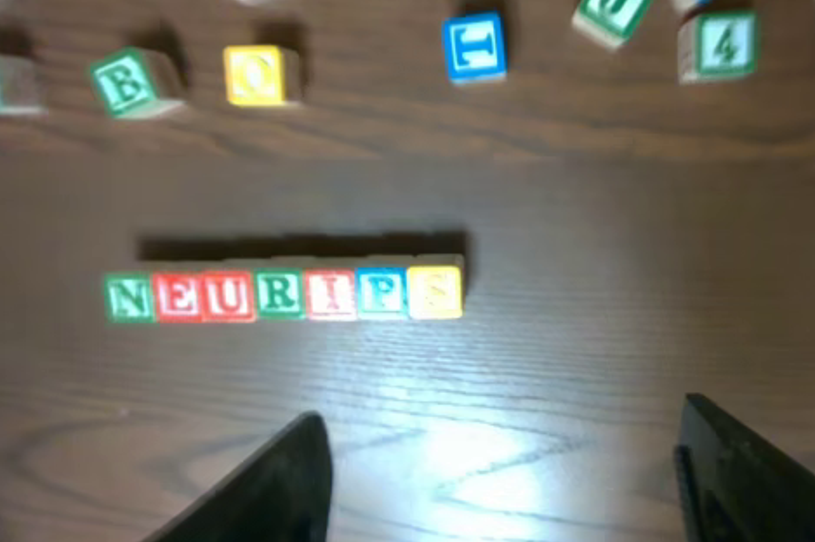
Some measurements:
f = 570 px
Question: If you stretched a string from the green-edged cube located at (720, 37) straight to the block located at (616, 4), how long would it be? Answer in cm. Roughly is fine. Write numbers in words.
Answer: six centimetres

Question: Does the width of the green-edged cube located at (720, 37) exceed 2 centimetres?
Answer: yes

Question: From where this photo was taken, how far away is the block located at (616, 4)? Answer in cm. Roughly is fine. Write numbers in words.
Answer: twenty-eight centimetres

